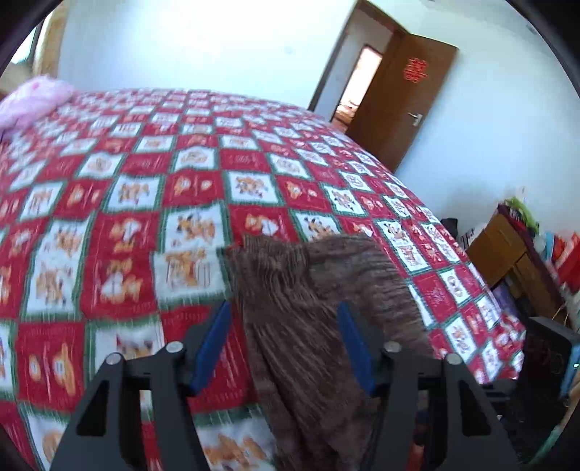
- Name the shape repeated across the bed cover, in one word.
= Squares
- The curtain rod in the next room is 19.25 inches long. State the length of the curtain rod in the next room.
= The curtain rod is 19.25 inches long.
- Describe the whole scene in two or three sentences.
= A bedroom is seen from a camera behind dark gripper fingers, with a large bed filling most of the view. A crumpled dark brown cloth lies on the red, white and green bedding. Behind the bed are pale walls and an open brown door, and a piece of wooden furniture with assorted items stands on the right.
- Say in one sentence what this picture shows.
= A dark brown piece of fabric lies crumpled on a bed with a patterned cover, with a gripper's fingers in the foreground.
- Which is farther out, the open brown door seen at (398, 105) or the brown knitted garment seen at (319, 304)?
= open brown door
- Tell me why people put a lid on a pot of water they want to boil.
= A lid traps heat and steam, so the water boils faster.
